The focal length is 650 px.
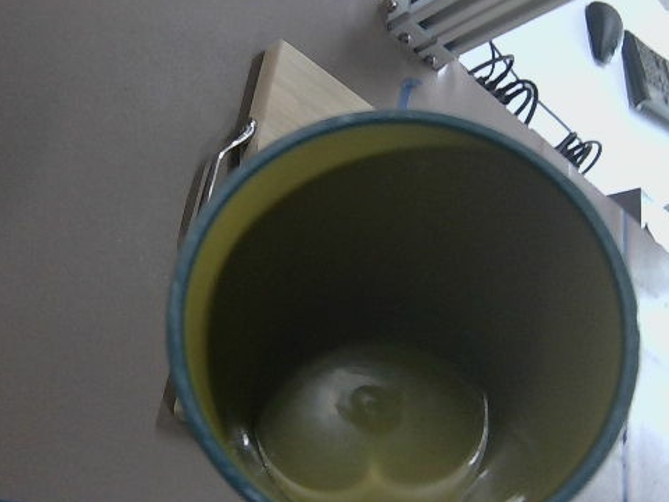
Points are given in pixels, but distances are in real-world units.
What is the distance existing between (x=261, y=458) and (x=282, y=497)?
0.07 meters

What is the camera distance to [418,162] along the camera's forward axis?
132 millimetres

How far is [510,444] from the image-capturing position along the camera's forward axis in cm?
14.5

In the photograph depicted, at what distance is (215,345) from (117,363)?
0.672 ft

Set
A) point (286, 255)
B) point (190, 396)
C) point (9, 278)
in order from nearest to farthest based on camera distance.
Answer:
point (190, 396) < point (286, 255) < point (9, 278)

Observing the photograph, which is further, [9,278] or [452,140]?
[9,278]

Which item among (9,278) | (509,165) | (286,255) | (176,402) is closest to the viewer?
(509,165)

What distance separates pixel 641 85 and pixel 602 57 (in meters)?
0.13

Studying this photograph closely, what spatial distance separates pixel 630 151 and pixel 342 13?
781 mm

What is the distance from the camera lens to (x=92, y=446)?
0.30 m

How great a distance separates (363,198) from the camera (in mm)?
141

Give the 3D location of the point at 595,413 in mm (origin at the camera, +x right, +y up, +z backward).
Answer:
(47, -29, -117)

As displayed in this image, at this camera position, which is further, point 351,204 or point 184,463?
point 184,463

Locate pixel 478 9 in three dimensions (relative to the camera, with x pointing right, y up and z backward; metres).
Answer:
(0.105, 0.176, -0.476)

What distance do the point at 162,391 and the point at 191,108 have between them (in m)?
0.16

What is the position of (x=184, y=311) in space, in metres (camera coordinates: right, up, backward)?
(-0.025, -0.010, -0.107)

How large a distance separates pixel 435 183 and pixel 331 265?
3.4 centimetres

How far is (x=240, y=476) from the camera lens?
0.306ft

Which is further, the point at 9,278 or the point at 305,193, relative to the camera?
the point at 9,278

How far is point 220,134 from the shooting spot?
0.38 m

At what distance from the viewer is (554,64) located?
937mm

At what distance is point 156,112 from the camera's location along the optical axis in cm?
35.4

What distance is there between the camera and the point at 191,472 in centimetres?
33.1
